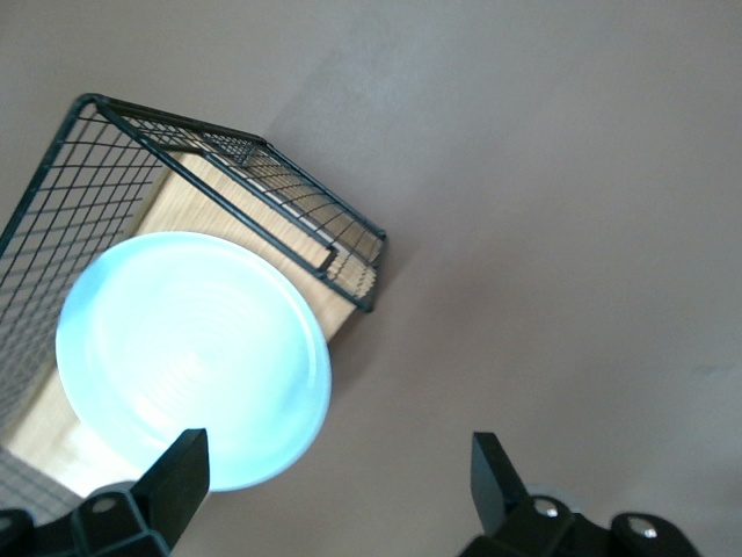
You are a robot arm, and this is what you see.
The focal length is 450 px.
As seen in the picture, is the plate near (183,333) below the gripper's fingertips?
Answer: No.
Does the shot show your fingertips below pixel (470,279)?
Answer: Yes.
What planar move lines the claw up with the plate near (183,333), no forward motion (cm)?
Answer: 11.6 centimeters left, 0.8 centimeters up.
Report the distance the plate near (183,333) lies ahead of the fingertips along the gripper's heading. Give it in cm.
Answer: 13.9 centimeters.
